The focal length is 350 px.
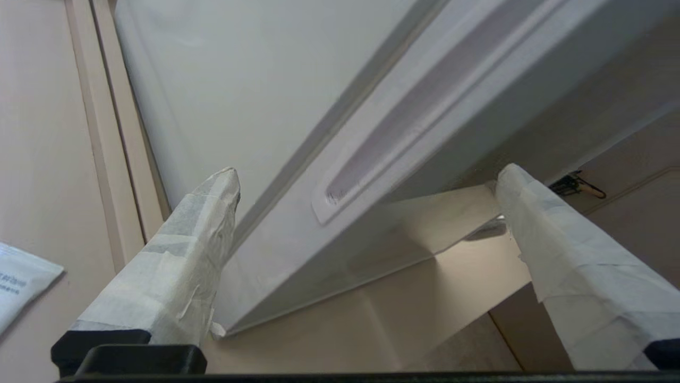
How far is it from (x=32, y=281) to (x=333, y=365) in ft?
0.823

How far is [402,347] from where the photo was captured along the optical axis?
15.98 inches

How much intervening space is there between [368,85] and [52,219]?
272mm

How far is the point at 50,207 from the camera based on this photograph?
271mm

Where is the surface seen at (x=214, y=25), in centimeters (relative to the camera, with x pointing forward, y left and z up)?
(22.6, 8.2, 11.0)

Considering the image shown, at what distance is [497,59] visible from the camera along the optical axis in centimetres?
10.9

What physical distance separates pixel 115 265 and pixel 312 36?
0.231 m

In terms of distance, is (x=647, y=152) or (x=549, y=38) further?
(x=647, y=152)

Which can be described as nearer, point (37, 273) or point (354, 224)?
point (354, 224)

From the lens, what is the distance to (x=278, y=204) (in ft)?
0.624

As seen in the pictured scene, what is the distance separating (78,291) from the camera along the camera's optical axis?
0.817ft

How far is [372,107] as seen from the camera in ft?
0.460

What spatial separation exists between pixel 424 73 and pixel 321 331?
0.975 ft

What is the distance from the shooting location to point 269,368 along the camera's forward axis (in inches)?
11.87

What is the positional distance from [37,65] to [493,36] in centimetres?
42.7

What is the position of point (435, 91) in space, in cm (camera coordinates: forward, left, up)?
(12.3, -3.3, 3.6)

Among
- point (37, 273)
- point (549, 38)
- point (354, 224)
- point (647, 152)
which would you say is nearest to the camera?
point (549, 38)

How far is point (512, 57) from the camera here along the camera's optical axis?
10.6 centimetres

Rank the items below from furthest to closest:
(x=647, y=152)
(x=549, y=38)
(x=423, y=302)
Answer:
(x=647, y=152)
(x=423, y=302)
(x=549, y=38)

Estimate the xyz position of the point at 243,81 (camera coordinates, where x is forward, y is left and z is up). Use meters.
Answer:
(0.208, 0.059, 0.068)

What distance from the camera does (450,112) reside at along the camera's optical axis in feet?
0.401

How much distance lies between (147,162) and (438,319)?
401 millimetres

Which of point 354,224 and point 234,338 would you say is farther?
point 234,338
